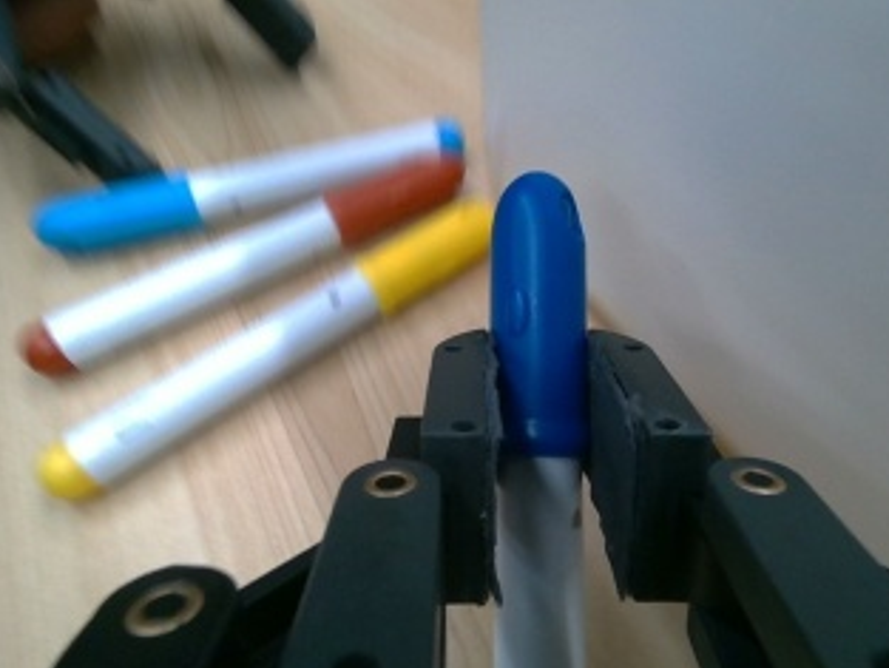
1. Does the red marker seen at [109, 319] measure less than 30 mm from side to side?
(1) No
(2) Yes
2
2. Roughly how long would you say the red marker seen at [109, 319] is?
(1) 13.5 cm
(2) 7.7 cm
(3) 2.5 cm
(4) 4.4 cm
1
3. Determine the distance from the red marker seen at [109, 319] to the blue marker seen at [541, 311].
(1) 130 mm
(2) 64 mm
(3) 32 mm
1
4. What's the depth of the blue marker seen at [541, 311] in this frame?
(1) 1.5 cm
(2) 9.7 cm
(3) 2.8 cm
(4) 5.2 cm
2
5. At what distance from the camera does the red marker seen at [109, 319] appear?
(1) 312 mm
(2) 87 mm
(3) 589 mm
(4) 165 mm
4
